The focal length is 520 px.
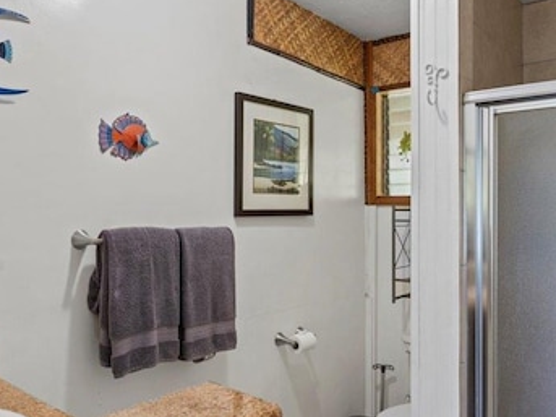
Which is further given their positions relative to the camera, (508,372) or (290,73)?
(290,73)

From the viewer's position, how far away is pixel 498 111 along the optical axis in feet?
4.94

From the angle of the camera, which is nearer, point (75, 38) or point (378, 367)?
point (75, 38)

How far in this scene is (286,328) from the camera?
230 centimetres

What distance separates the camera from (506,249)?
4.87 feet

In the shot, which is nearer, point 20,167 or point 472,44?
point 20,167

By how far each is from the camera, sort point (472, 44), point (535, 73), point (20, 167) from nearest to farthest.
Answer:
point (20, 167)
point (472, 44)
point (535, 73)

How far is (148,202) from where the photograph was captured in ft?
5.56

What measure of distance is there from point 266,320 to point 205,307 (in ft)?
1.64

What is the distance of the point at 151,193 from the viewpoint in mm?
1705

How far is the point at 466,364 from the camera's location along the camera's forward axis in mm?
1510

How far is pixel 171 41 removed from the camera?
1.78 meters

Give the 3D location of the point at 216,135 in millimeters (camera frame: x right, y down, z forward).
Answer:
(-232, -273, 1958)

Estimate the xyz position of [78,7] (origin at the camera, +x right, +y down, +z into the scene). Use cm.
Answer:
(-57, -58, 150)

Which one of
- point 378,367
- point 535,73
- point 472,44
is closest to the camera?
point 472,44

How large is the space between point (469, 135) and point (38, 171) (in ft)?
4.01

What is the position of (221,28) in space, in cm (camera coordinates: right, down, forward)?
(-22, -68, 198)

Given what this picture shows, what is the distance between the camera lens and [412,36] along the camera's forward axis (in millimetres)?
1622

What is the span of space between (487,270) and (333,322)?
1.22 m

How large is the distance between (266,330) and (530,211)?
1172 millimetres

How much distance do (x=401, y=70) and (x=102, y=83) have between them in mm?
1739

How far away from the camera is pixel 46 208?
1417 mm

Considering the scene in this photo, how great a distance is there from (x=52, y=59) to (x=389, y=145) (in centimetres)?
190
